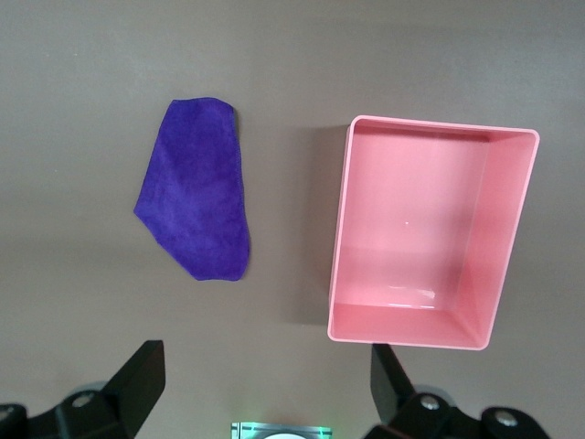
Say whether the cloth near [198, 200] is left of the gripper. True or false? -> True.
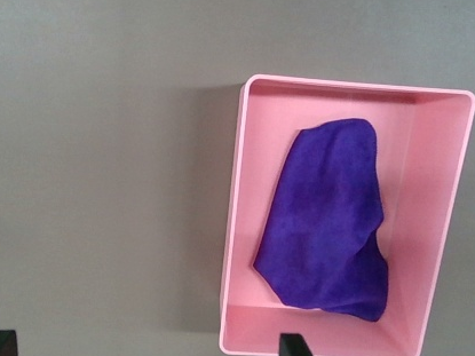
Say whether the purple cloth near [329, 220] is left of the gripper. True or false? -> False.
